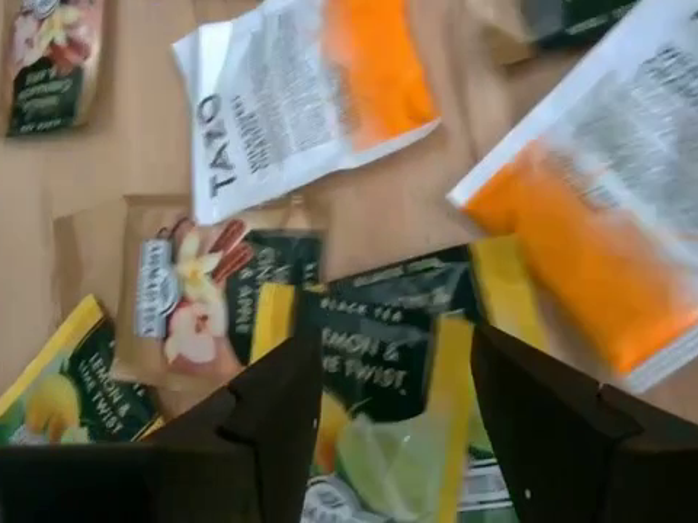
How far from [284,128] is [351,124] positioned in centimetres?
2.2

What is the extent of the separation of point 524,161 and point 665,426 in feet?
0.239

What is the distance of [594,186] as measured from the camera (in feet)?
0.354

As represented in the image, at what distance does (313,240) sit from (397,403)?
0.052 meters

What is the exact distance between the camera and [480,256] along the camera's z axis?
119 millimetres

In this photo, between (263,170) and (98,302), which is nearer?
(263,170)

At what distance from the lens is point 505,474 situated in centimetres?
8.8

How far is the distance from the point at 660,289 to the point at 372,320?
6.9 cm

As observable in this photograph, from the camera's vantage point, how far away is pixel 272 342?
142 mm

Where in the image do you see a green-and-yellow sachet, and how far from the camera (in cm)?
(387, 392), 12.6 cm

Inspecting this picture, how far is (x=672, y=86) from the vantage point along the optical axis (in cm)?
10.3

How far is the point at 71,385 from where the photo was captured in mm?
175

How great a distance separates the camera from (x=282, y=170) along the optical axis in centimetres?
14.4

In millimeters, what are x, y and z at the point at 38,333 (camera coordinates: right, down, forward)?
(-123, 29, 188)

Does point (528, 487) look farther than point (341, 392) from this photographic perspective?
No

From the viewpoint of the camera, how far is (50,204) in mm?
191

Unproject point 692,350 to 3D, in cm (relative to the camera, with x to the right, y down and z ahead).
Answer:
(7.3, 1.9, 9.8)

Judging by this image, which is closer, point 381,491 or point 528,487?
point 528,487
